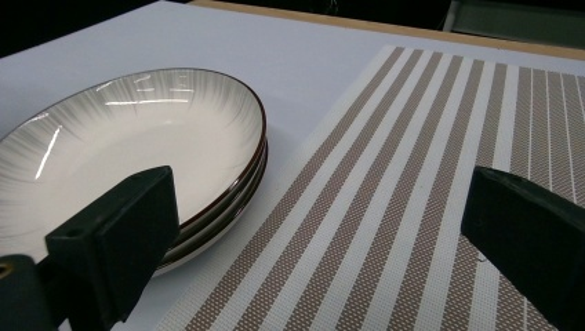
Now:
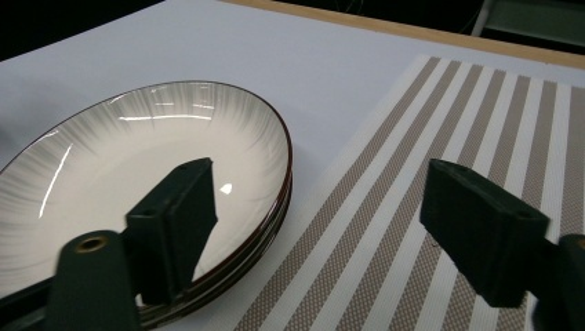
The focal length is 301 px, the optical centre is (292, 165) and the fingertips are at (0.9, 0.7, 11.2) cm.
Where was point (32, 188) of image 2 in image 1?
[19, 169]
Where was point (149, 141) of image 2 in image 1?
[132, 125]
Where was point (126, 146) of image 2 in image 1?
[109, 131]
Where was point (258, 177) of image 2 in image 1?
[234, 148]
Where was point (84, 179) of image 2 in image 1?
[70, 162]
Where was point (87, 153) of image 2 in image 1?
[71, 138]
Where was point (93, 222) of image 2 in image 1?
[79, 200]
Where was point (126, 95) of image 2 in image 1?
[109, 84]
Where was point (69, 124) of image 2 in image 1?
[53, 111]
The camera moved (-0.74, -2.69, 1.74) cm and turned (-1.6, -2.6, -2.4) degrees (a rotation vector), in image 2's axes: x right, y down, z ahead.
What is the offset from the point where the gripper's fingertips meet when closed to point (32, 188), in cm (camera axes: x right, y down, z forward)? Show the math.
Match in image 1: (19, 169)
Lens distortion: small
Without the rotation = (19, 169) rotated by (1.6, 2.6, 2.4) degrees = (43, 150)
Shift in y = 150 − 188 = -38 px
Pixels from centre = 150 − 165 = -15 px
Depth = (focal length × move down − pixels from centre × move ahead) ÷ shift = (301 × (-2.69) − (-15) × 1.74) ÷ (-38) = (-809.69 − (-26.1)) ÷ (-38) = -783.59 ÷ (-38) = 20.6 cm
Right of the camera ≈ -18.0 cm
Down from the camera ≈ 1.6 cm
From the fingertips = (right, down, depth) − fingertips = (-18.0, 1.6, 20.6) − (0.9, 0.7, 11.2) = (-18.9, 0.9, 9.4) cm
Between the fingers? no
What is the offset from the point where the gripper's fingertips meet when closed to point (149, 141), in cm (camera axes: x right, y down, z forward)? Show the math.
Match in image 1: (132, 125)
Lens distortion: small
Without the rotation = (132, 125) rotated by (1.6, 2.6, 2.4) degrees = (150, 111)
Shift in y = 111 − 141 = -30 px
Pixels from centre = 111 − 165 = -54 px
Depth = (focal length × move down − pixels from centre × move ahead) ÷ shift = (301 × (-2.69) − (-54) × 1.74) ÷ (-30) = (-809.69 − (-93.96)) ÷ (-30) = -715.73 ÷ (-30) = 23.9 cm
Right of the camera = (x − centre x) × depth ÷ focal length = (149 − 292) × 23.9 ÷ 301 = -11.4 cm
Down from the camera = (y − centre y) × depth ÷ focal length = (141 − 165) × 23.9 ÷ 301 = -1.9 cm
From the fingertips = (right, down, depth) − fingertips = (-11.4, -1.9, 23.9) − (0.9, 0.7, 11.2) = (-12.3, -2.6, 12.7) cm
Between the fingers? no
